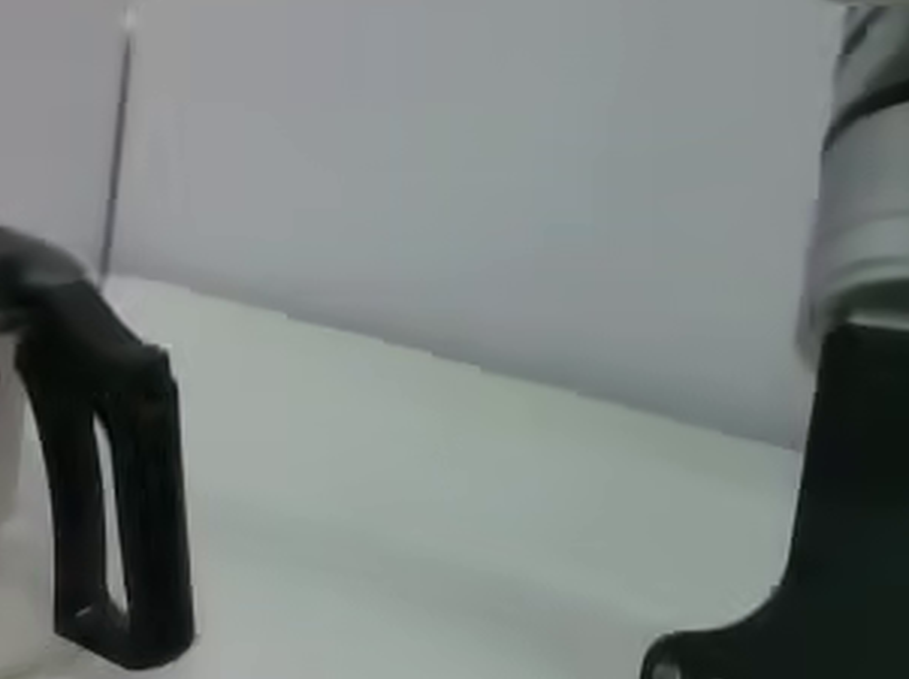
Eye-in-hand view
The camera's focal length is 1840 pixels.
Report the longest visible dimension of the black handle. About 4.3 in
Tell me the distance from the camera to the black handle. About 19.1 in
